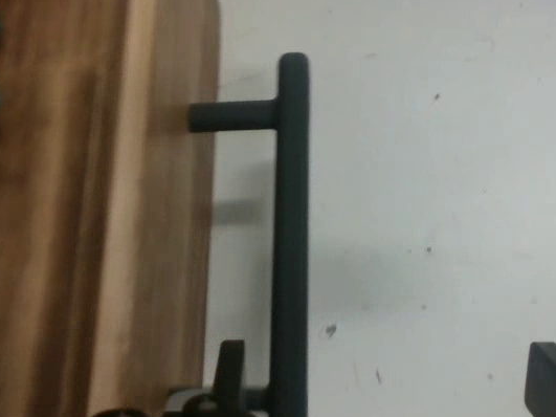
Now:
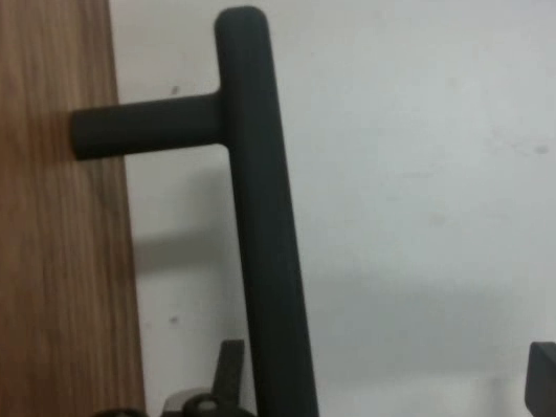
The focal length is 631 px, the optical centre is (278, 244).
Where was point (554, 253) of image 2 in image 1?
out of view
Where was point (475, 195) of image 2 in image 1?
out of view
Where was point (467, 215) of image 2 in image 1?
out of view
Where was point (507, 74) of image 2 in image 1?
out of view
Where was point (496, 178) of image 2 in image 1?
out of view
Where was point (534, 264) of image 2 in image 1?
out of view
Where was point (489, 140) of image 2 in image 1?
out of view
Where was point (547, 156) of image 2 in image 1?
out of view
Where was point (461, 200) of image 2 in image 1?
out of view
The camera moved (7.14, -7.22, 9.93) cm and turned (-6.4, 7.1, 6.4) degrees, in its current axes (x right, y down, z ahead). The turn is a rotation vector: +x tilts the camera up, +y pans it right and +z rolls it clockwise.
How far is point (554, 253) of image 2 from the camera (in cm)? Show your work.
Match in image 1: out of view, so can't triangulate
Depth by eye ≈ 23.0 cm
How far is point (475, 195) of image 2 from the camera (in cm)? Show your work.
Match in image 1: out of view, so can't triangulate
Depth by eye ≈ 23.6 cm
